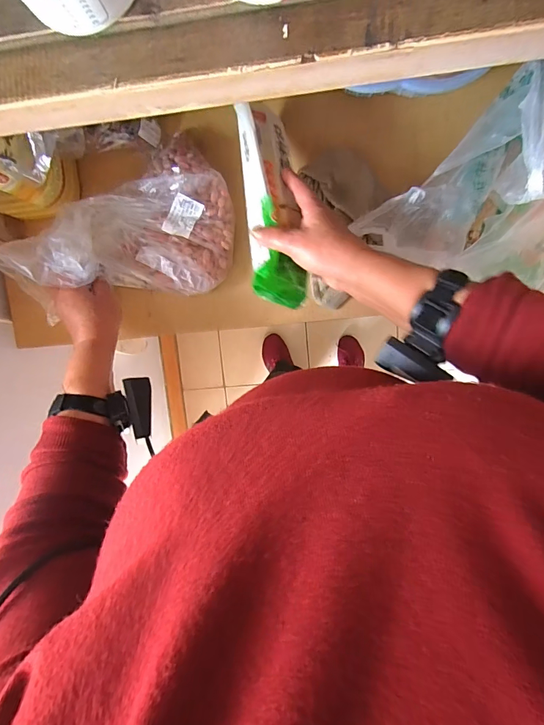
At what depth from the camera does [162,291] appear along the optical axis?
56.0 cm

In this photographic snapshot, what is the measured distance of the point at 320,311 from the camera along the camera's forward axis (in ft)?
1.80

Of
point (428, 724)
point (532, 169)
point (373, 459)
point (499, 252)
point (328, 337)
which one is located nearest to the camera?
point (428, 724)

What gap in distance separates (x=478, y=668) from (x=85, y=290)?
0.50m

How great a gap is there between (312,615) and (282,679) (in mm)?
21

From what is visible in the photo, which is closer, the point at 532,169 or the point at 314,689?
the point at 314,689

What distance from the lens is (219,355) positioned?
4.363ft

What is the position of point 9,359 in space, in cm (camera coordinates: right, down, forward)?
(-40.1, -0.4, 57.7)

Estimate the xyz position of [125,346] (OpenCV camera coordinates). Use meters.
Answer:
(-0.354, -0.038, 0.913)

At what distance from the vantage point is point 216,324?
0.56m

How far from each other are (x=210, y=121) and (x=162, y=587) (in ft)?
1.88

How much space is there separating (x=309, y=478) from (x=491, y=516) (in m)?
0.08

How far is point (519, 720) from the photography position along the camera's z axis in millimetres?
105

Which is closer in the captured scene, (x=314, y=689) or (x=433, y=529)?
(x=314, y=689)

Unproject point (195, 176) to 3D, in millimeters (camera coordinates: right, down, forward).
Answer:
(-97, -235, 478)

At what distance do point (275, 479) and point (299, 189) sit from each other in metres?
0.34

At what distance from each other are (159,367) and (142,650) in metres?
1.05

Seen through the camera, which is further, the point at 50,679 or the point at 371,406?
the point at 371,406

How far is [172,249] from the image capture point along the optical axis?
1.655ft

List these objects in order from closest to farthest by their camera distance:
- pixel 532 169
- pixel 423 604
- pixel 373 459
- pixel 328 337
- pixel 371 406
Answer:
pixel 423 604, pixel 373 459, pixel 371 406, pixel 532 169, pixel 328 337

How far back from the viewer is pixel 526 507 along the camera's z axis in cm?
14.8

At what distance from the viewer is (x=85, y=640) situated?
0.16 metres

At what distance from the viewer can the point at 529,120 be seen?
1.186 feet
